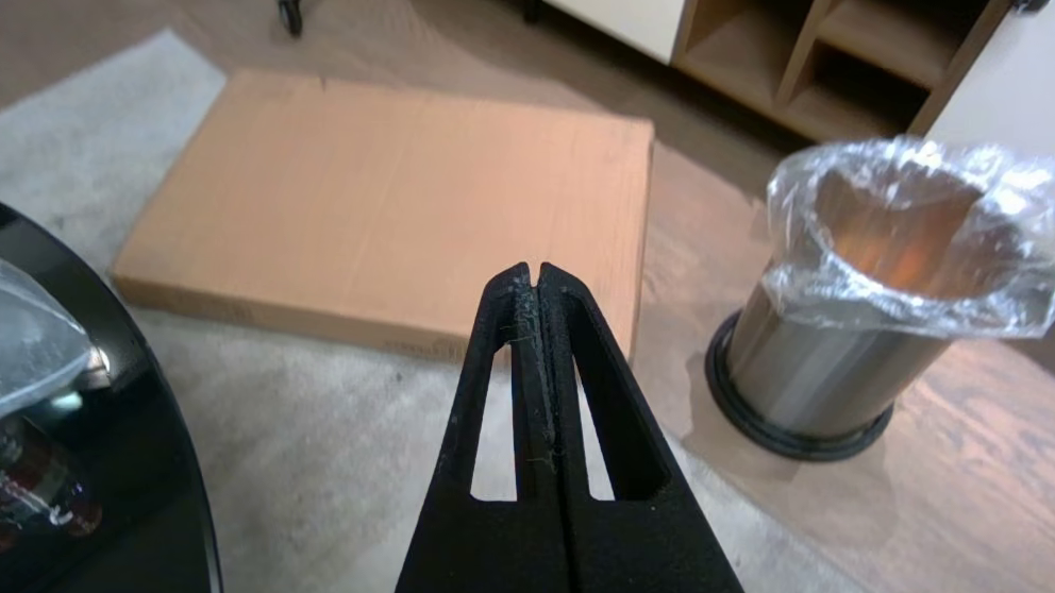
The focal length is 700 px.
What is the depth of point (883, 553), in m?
0.779
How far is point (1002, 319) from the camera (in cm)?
57.6
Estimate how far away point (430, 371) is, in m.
0.927
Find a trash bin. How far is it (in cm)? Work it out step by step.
Pixel: (925, 247)
Opposite edges: (801, 153), (933, 359)
Size in pixels = sqrt((933 - 801)^2 + (359 - 153)^2) = 245 px
Actual size: about 24.3 cm
Depth = focal length * actual size / size in pixels = 700 * 24.3 / 245 = 69.4 cm
